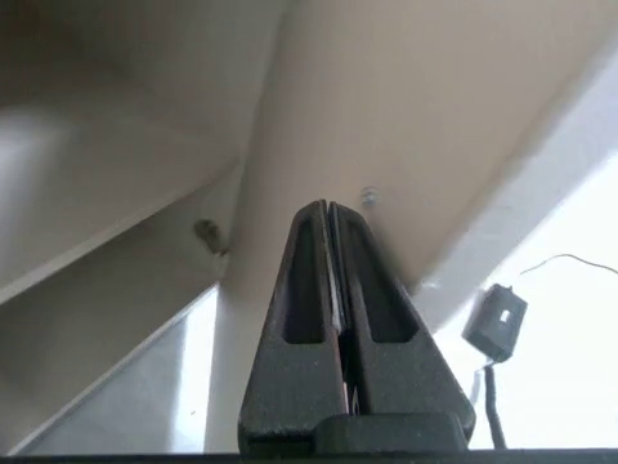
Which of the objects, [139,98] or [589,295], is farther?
[589,295]

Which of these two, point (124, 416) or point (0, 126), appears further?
point (124, 416)

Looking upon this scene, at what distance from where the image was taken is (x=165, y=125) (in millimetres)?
497

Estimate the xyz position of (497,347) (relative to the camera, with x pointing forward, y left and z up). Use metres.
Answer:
(0.922, -0.410, -0.252)

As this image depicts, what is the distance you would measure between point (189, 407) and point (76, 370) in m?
0.194

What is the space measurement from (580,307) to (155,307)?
3.719 ft

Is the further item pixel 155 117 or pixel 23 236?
pixel 155 117

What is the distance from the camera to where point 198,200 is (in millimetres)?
591

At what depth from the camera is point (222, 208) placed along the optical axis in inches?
22.58

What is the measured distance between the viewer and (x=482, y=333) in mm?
930

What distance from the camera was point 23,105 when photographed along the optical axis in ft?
1.445

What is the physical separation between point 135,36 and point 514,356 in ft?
3.199

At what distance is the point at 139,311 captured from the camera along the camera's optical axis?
0.610 metres

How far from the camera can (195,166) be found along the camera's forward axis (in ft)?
1.543

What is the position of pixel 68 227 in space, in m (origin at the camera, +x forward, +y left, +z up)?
(0.359, 0.210, 0.004)

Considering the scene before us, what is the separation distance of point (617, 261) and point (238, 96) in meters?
1.444

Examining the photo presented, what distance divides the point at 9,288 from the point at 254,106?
288mm

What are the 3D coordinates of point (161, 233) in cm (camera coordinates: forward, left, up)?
(67.9, 24.1, -0.3)

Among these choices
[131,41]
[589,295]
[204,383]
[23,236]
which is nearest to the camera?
[23,236]

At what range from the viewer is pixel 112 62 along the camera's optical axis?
20.55 inches

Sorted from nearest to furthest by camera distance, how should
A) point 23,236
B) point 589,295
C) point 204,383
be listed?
point 23,236
point 204,383
point 589,295

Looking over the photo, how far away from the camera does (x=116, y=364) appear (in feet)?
1.791

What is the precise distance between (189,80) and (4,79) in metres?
0.203
